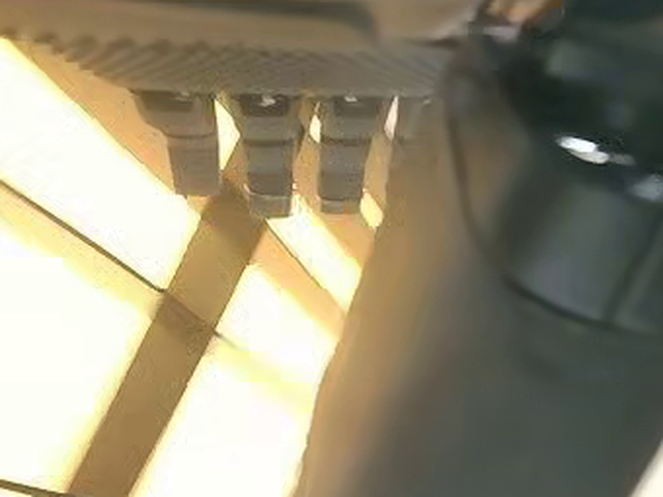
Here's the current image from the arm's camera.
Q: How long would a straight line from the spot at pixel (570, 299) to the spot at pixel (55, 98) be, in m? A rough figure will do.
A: Around 0.10 m.
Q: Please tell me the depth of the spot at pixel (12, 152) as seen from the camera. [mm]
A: Around 120 mm.
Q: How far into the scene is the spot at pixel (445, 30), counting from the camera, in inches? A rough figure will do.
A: Around 2 in.
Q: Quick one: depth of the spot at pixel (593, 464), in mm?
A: Around 62 mm.
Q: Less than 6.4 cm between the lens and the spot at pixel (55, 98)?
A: No.
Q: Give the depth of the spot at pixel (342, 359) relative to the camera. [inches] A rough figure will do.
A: Around 3 in.
